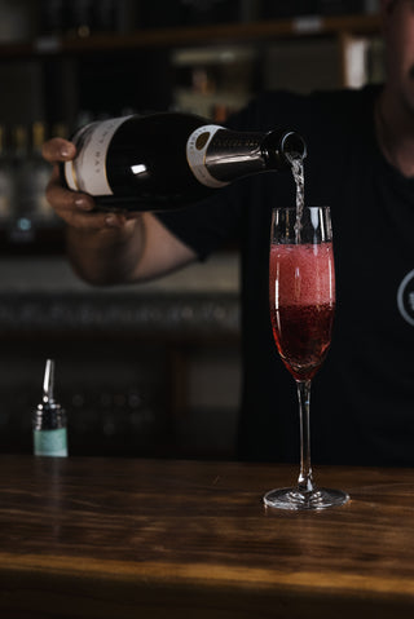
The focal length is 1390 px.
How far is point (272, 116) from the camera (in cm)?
159.8
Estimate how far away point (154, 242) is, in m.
1.587
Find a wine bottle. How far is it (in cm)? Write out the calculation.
Pixel: (170, 159)
Endpoints: (61, 169), (304, 149)
Apparent span = sqrt((304 - 61)**2 + (169 - 149)**2) = 244 px
True span ~ 23.1 cm
Depth = focal length * true span / apparent span = 1390 * 23.1 / 244 = 131.6 cm
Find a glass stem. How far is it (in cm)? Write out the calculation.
Pixel: (304, 437)
Endpoints: (303, 380), (305, 491)
Apparent span = sqrt((305 - 303)**2 + (491 - 380)**2) = 111 px
True span ~ 8.7 cm
Depth = focal length * true span / apparent span = 1390 * 8.7 / 111 = 108.9 cm
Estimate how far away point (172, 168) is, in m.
1.351
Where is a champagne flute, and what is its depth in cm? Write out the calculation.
Pixel: (303, 328)
Endpoints: (303, 207), (305, 507)
Apparent span = sqrt((305 - 303)**2 + (507 - 207)**2) = 300 px
True span ~ 24.1 cm
Depth = focal length * true span / apparent span = 1390 * 24.1 / 300 = 111.7 cm
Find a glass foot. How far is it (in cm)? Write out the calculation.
Pixel: (304, 499)
Endpoints: (263, 499), (348, 498)
Apparent span = sqrt((348 - 263)**2 + (499 - 498)**2) = 85 px
True span ~ 6.6 cm
Depth = focal length * true span / apparent span = 1390 * 6.6 / 85 = 107.9 cm
